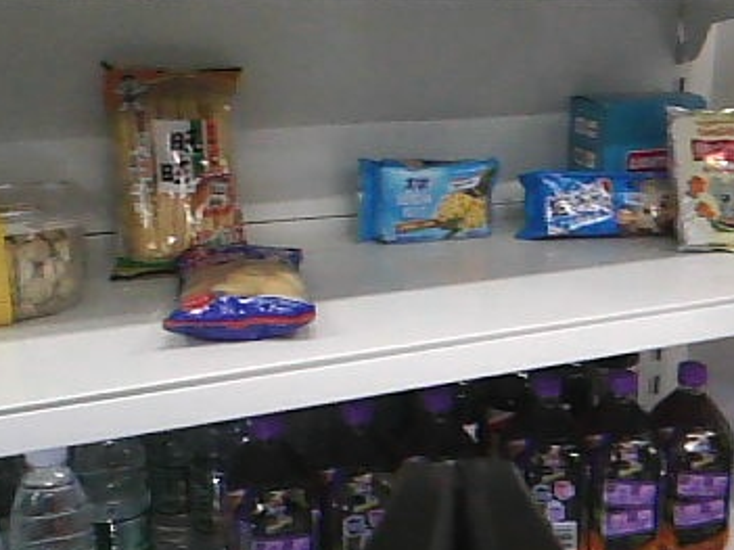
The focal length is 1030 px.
| nearer the camera, the surface at column 607, row 254 or the surface at column 341, row 321 | surface at column 341, row 321 |
| true distance the surface at column 607, row 254 to the surface at column 268, row 402 (metres) | 0.440 |
| the surface at column 452, row 260 z-depth (metres) | 1.036 |
| the surface at column 703, row 321 z distance from camera (metres) | 0.899 |
